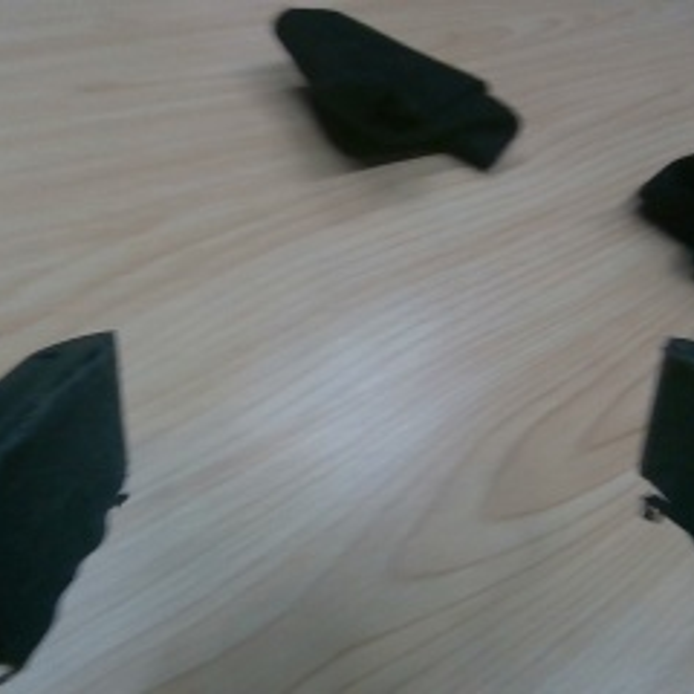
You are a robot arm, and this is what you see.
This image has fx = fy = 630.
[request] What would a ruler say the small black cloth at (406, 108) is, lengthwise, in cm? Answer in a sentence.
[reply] Taking its longest dimension, the small black cloth at (406, 108) measures about 9.1 cm.
